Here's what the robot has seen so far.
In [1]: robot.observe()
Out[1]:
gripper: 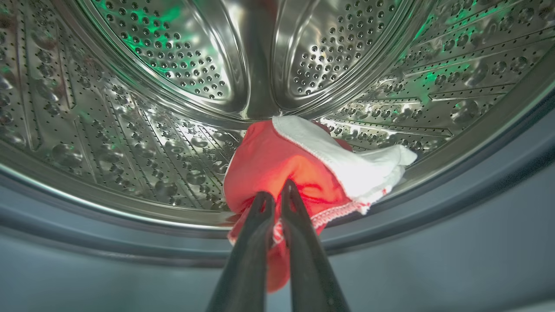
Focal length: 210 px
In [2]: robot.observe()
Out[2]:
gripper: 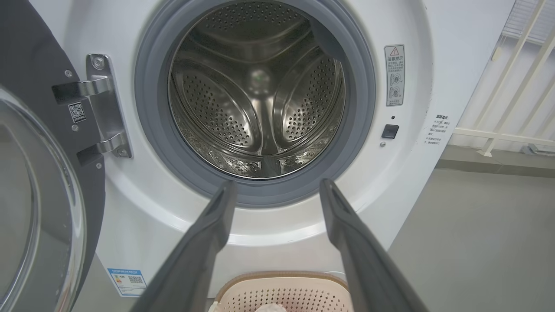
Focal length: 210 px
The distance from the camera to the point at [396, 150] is thirty-six centimetres.
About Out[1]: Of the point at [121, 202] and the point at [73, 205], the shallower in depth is the point at [73, 205].
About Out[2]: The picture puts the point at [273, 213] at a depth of forty-two centimetres.
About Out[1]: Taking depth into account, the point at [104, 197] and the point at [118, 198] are one centimetre apart.
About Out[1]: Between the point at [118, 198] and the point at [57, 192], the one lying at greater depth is the point at [118, 198].
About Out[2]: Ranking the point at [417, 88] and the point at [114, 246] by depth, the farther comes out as the point at [114, 246].
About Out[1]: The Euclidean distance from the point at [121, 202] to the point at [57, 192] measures four centimetres.
